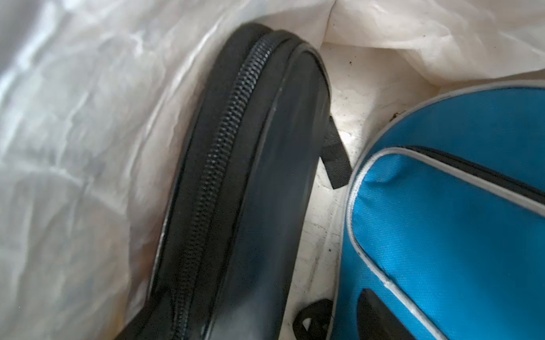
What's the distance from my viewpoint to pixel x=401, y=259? About 16.2 cm.
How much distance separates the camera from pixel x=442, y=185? About 14.7 cm.
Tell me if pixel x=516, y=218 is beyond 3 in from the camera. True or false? True.
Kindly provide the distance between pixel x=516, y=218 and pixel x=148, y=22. About 15.4 cm.
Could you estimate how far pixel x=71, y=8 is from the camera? About 4.6 cm.
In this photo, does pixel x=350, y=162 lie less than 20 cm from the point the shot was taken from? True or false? False.
